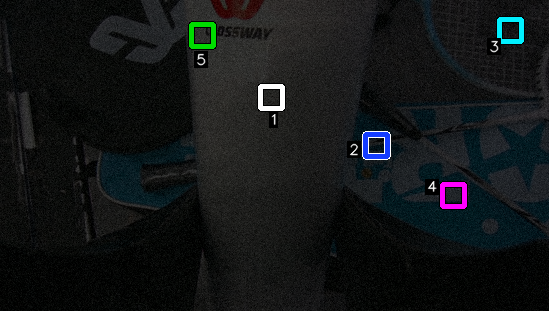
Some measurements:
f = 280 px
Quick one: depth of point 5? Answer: Depth: 8.0 centimeters.
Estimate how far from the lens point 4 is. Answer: Around 28.7 centimeters.
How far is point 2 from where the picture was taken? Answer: I'd estimate 29.3 centimeters.
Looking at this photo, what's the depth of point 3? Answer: About 30.9 centimeters.
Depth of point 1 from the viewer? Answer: Depth: 8.0 centimeters.
